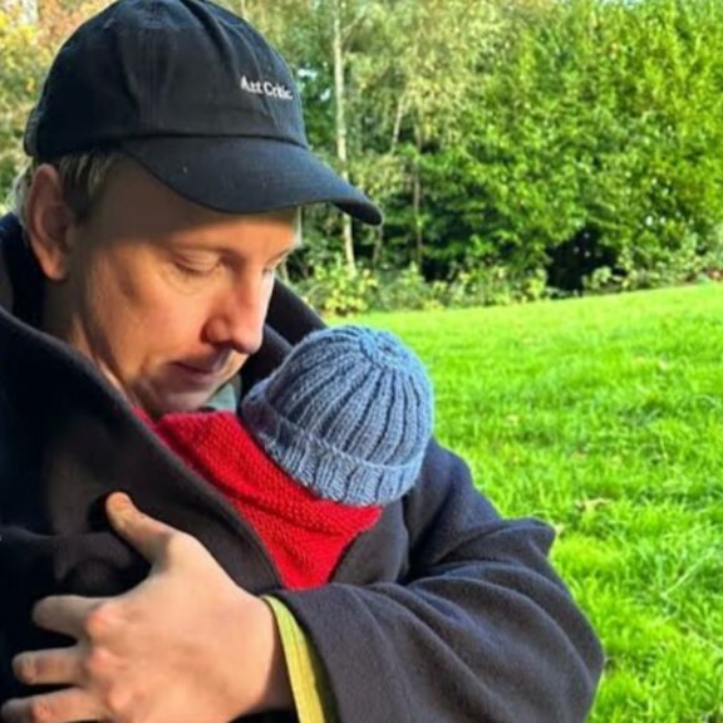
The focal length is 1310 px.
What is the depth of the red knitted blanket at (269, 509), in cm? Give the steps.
Edges: (154, 423), (349, 547)
Real span ≈ 16.8 cm
Apparent span = √((349 - 154)² + (547 - 423)²) = 231 px
Depth = focal length × real span / apparent span = 1310 × 16.8 / 231 = 95.3 cm
